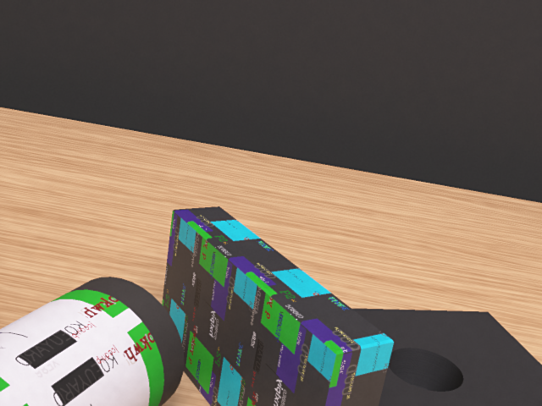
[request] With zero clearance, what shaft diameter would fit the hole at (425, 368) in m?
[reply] 0.035m
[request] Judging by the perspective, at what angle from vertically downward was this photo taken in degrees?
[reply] 71°
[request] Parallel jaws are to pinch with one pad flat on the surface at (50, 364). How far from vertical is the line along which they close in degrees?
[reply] 25°
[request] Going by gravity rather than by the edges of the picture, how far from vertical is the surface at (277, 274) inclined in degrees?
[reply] 90°
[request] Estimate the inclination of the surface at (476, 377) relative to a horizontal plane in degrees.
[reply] 0°
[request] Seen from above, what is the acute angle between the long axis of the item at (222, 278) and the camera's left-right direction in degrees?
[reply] 58°
